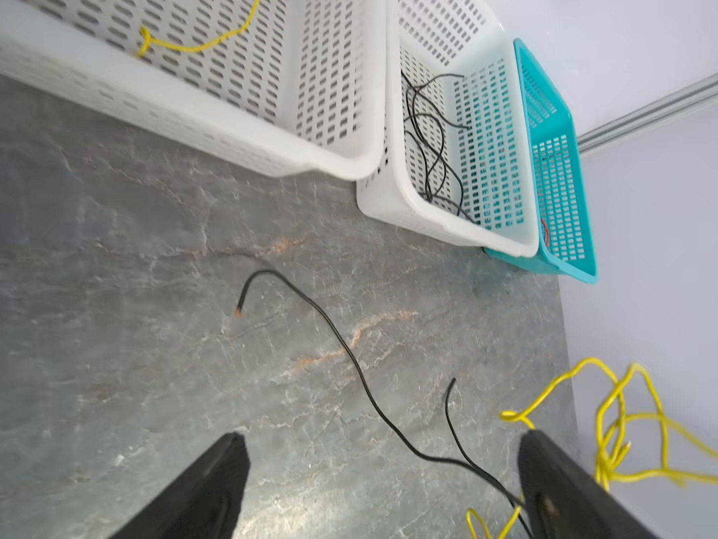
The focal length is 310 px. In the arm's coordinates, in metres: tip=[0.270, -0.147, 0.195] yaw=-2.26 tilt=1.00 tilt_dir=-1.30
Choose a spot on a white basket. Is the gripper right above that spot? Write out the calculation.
White basket: pixel (274, 99)
Going straight down, the gripper lands at: (202, 409)
Gap right in the image ≈ 0.020 m
Gap up in the image ≈ 0.255 m
Image right, in the arm's axes = (cos(yaw), sin(yaw)) = (cos(-2.26), sin(-2.26)) = (-0.636, -0.772)
Image up, in the arm's axes = (-sin(yaw), cos(yaw)) = (0.772, -0.636)
Move = gap right × image right + gap up × image up = 0.020 × (-0.636, -0.772) + 0.255 × (0.772, -0.636) = (0.184, -0.178) m
Target = tip + move = (0.270, -0.147) + (0.184, -0.178) = (0.454, -0.325) m
Distance to move = √(0.184² + (-0.178)²) = 0.256 m
Lined up (within 0.02 m)? 0.256 ≥ 0.02, so no
